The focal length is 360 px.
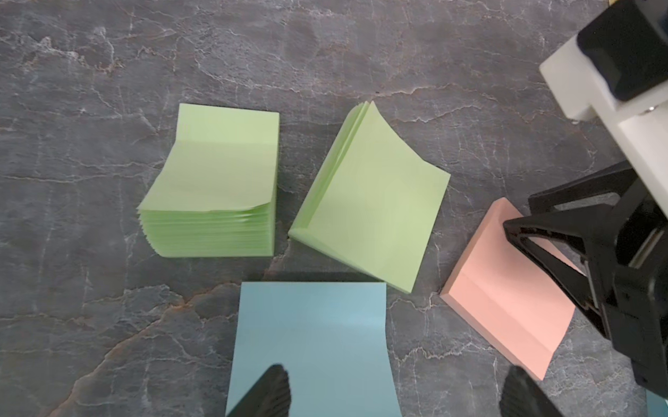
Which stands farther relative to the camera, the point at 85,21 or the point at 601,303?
the point at 85,21

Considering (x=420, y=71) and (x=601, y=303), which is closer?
(x=601, y=303)

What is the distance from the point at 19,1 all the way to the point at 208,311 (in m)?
0.182

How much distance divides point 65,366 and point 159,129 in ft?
0.361

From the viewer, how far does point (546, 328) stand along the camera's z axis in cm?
21.0

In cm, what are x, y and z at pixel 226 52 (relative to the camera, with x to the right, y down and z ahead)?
(-6.3, -8.9, 22.2)

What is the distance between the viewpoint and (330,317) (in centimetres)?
19.2

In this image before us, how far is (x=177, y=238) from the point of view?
169 millimetres

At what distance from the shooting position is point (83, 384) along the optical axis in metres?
0.179

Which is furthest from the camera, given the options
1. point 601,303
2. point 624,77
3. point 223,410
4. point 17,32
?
point 17,32

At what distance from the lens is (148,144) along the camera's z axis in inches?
8.03

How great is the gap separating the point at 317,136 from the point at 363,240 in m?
0.069

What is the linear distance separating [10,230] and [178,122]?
0.083 metres

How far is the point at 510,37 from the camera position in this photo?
265mm

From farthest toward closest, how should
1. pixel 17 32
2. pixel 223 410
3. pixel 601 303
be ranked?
1. pixel 17 32
2. pixel 223 410
3. pixel 601 303

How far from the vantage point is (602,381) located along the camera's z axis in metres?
0.218

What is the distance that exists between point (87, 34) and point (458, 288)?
247mm

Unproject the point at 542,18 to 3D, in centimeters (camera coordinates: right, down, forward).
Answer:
(18.3, -15.6, 27.7)

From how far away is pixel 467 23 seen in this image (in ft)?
0.853

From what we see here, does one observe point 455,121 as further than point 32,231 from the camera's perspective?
Yes

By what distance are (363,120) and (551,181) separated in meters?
0.158

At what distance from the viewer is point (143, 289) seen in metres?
0.190

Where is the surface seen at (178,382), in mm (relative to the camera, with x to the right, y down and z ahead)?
(-70, 75, 184)
